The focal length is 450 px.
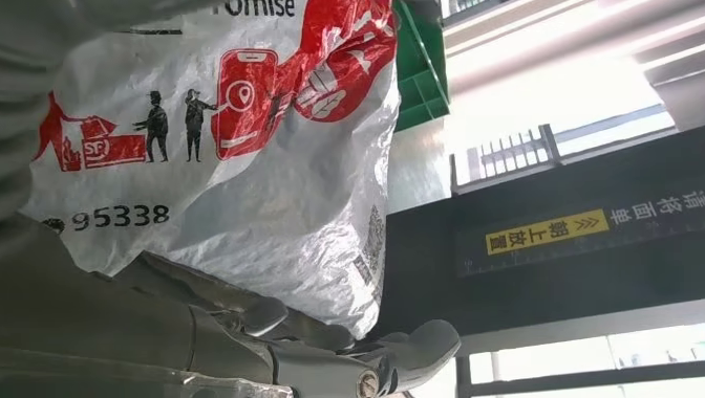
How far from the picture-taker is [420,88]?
613 millimetres

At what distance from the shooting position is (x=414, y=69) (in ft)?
1.970

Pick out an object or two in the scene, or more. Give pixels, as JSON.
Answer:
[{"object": "package", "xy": [241, 153]}]

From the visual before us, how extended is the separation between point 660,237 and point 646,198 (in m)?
0.032

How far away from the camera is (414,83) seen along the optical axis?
1.997 feet

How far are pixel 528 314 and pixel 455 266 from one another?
0.225ft

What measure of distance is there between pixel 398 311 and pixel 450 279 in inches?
1.93

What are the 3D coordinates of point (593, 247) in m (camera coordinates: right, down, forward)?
(0.165, 0.034, 0.313)

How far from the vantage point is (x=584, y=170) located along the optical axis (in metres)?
0.353

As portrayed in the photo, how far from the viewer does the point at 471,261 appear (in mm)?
354

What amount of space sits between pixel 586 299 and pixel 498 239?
0.258 ft

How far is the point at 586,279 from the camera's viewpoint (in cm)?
30.3

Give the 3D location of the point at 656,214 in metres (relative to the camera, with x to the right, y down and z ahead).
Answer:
(0.202, 0.010, 0.305)

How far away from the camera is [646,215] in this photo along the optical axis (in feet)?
1.011

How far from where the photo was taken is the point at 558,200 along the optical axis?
1.145 feet
